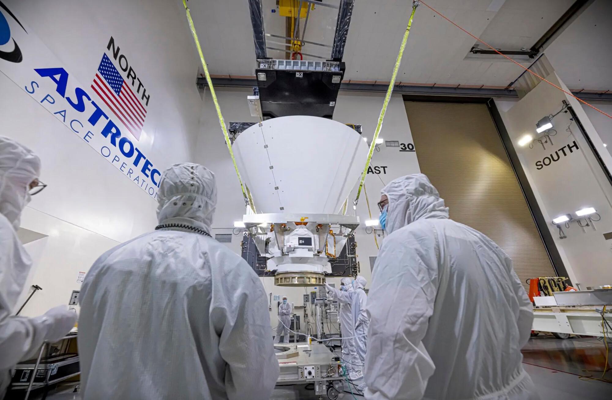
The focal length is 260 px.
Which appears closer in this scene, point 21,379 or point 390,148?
point 21,379

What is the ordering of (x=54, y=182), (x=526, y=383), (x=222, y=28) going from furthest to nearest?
(x=222, y=28) > (x=54, y=182) > (x=526, y=383)

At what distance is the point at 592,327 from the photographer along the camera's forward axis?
9.33 ft

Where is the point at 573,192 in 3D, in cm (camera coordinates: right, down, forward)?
(609, -18, 597)

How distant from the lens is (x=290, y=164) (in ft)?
8.50

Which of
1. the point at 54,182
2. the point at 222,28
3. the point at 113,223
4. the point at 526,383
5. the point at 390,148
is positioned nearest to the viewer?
the point at 526,383

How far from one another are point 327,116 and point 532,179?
22.8 feet

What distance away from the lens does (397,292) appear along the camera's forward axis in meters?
0.87

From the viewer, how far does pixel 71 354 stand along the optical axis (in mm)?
2496

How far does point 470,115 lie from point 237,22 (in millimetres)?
7005

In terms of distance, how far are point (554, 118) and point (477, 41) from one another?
2.63m

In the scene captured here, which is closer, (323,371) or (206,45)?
(323,371)

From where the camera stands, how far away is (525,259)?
250 inches

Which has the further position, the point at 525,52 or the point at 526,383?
the point at 525,52

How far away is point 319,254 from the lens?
2.38 metres

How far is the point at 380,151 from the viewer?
22.7 feet

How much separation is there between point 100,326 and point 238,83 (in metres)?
7.18

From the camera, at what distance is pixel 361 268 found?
227 inches

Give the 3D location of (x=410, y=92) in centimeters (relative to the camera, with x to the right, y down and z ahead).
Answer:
(302, -309, 757)

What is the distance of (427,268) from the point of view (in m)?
0.90

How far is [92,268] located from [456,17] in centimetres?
776

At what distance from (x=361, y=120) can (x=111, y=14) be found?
5584 mm

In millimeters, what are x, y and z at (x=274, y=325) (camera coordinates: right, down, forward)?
(-635, 2535, 5316)
